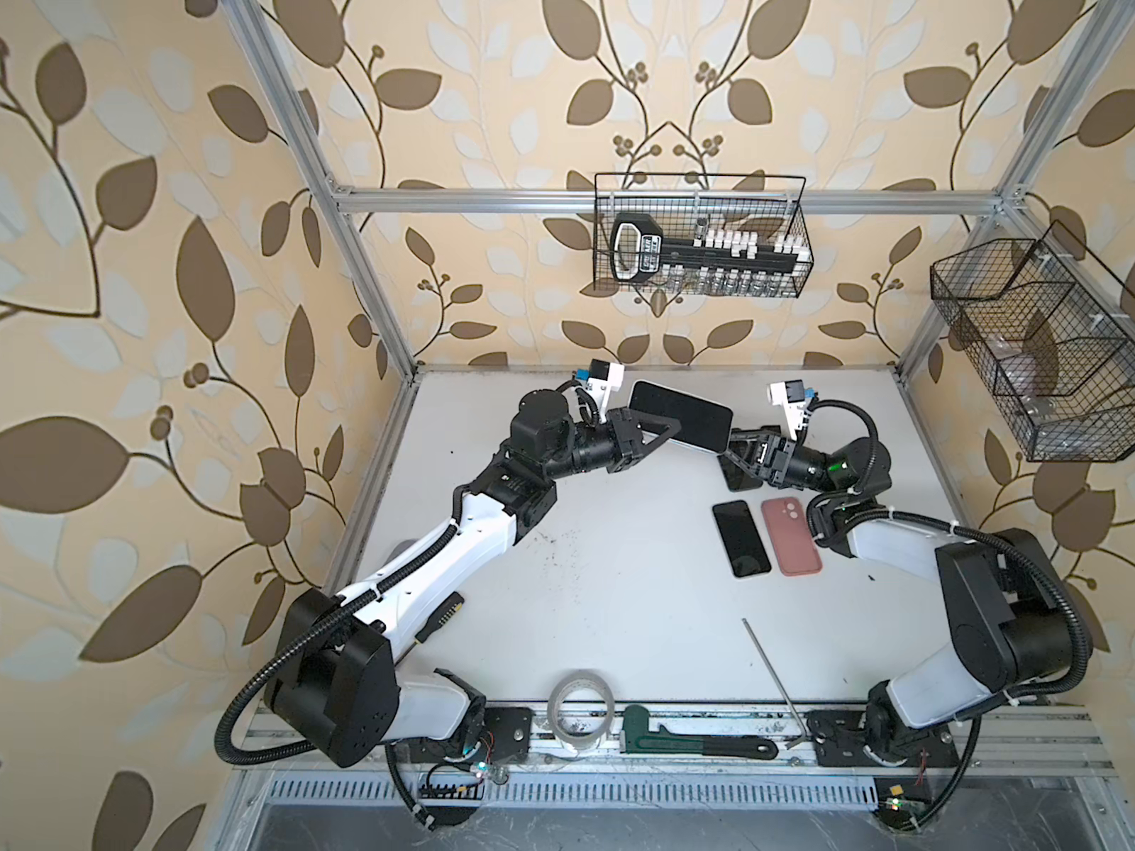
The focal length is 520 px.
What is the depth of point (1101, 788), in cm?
71.4
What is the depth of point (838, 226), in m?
0.99
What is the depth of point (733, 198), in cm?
91.1
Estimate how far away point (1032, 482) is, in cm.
88.7
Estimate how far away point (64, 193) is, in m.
0.52
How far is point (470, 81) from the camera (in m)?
0.80
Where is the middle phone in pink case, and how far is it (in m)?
(745, 553), 0.933 m
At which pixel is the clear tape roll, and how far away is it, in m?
(582, 742), 0.730 m
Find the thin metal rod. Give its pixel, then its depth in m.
(802, 730), 0.755 m
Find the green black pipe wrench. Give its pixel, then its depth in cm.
(637, 738), 73.9 cm
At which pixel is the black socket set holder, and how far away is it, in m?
(638, 252), 0.851 m
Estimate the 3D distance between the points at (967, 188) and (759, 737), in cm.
97.6
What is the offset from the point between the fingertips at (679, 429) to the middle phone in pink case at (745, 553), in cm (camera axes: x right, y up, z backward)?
14.3, -22.5, -22.6
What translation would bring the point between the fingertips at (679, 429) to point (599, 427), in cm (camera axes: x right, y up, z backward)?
-10.7, 0.2, 4.0
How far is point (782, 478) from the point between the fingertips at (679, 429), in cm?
15.1
